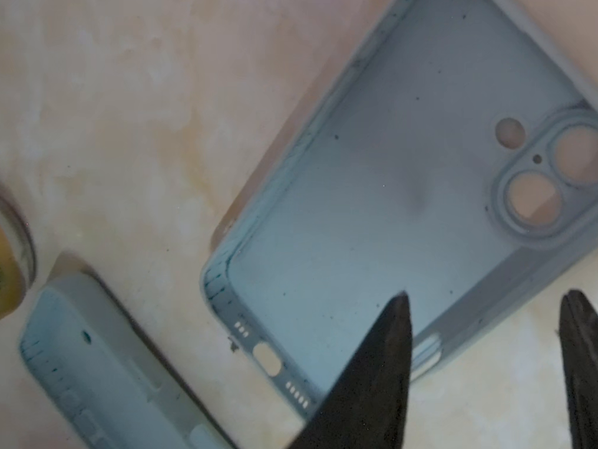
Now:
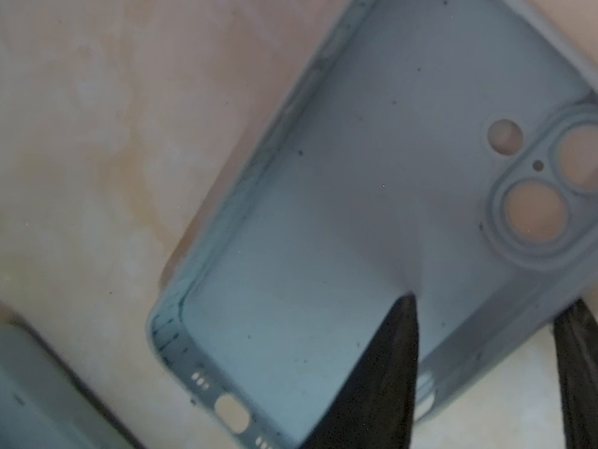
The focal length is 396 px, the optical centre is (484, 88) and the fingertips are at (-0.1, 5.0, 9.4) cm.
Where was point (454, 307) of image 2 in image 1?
[461, 278]
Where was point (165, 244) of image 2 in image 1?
[216, 210]
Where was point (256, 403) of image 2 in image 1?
[287, 353]
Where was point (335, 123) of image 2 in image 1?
[367, 114]
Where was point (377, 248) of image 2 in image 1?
[397, 224]
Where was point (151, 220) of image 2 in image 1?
[205, 189]
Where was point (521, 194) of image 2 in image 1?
[521, 182]
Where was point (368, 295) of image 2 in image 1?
[388, 263]
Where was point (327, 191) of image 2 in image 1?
[358, 171]
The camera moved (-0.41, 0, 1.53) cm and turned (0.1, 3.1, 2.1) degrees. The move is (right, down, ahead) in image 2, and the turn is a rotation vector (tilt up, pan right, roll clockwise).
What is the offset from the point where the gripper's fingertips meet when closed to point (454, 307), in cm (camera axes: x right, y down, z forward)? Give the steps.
Same point in image 1: (461, 278)
Lens distortion: small
Without the rotation = (461, 278) rotated by (-0.1, -3.1, -2.1) degrees = (446, 281)
Shift in y = 281 - 307 = -26 px
Pixels from centre = 281 - 88 = 193 px
Depth = (focal length * move down - pixels from centre * move ahead) / shift = (396 * 0 - 193 * 1.53) / (-26) = (0 - 295.29) / (-26) = -295.29 / (-26) = 11.4 cm
Right of the camera: about -0.8 cm
Down from the camera: about 6.0 cm
From the fingertips = (right, down, depth) - fingertips = (-0.8, 6.0, 11.4) - (-0.1, 5.0, 9.4) = (-0.7, 1.0, 2.0) cm
Between the fingers? maybe
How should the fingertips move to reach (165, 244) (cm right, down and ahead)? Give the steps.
Same point in image 1: (216, 210)
Lens distortion: small
Without the rotation = (216, 210) rotated by (-0.1, -3.1, -2.1) degrees = (188, 226)
Shift in x = 188 - 165 = 23 px
Pixels from centre = 188 - 484 = -296 px
Depth = (focal length * move right - pixels from centre * move ahead) / shift = (396 * (-0.41) - (-296) * 1.53) / 23 = (-162.36 - (-452.88)) / 23 = 290.52 / 23 = 12.6 cm
Right of the camera: about -10.1 cm
Down from the camera: about 4.7 cm
From the fingertips = (right, down, depth) - fingertips = (-10.1, 4.7, 12.6) - (-0.1, 5.0, 9.4) = (-10.0, -0.3, 3.2) cm
Between the fingers? no
